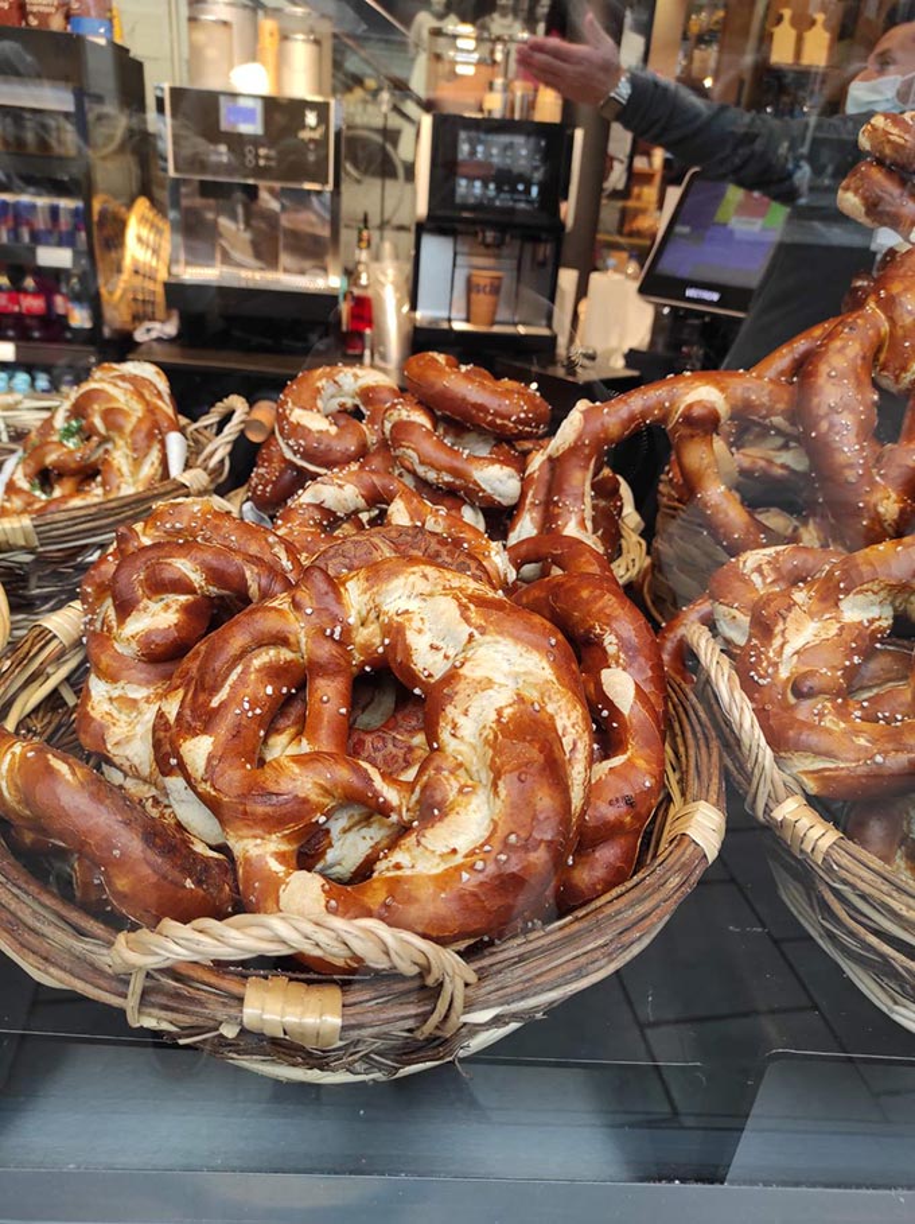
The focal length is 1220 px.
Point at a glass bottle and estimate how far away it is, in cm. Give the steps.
Position in the image: (359, 300)
Endpoints: (357, 358), (366, 213)
Apparent size = sqrt((366 - 357)**2 + (358 - 213)**2) = 145 px
Real size ~ 26.7 cm
Depth = focal length * real size / apparent size = 1220 * 26.7 / 145 = 224.6 cm
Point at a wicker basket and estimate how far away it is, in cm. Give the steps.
Position in the image: (131, 263)
Endpoints: (133, 202), (133, 330)
Apparent size = 330 - 202 = 128 px
Real size ~ 25.6 cm
Depth = focal length * real size / apparent size = 1220 * 25.6 / 128 = 244.0 cm
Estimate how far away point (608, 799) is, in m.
1.142
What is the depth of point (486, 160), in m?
1.953
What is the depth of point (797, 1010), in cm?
122.7
